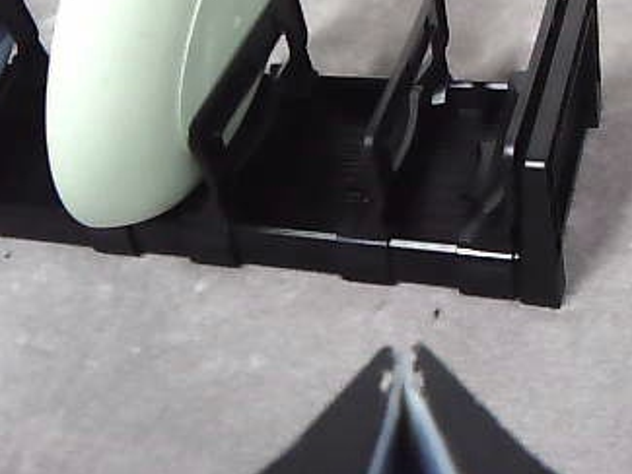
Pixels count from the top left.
(1) How far is point (588, 379) from me, looking through this camera? I need it in millimeters.
Solution: Around 315 mm
(2) How much is the distance from point (389, 68) to point (613, 201)? I need it in millimeters.
Solution: Around 154 mm
(3) How much distance separates the camera from point (32, 302)? I need it in millimeters.
Solution: Around 418 mm
(4) 270 mm — is point (397, 237) closer than that to the camera? Answer yes or no.
Solution: No
(5) Please report the distance between the lens and point (438, 115). I need it in millimeters.
Solution: Around 416 mm
